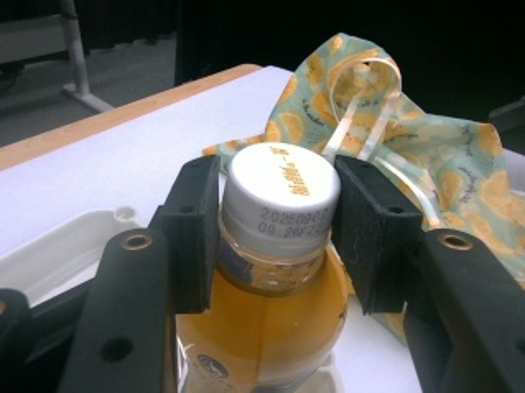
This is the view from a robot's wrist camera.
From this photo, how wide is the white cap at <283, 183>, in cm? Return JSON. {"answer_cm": 2.9}
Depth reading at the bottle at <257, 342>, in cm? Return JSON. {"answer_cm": 9.4}
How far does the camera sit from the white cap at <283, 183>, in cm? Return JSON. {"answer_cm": 9.4}
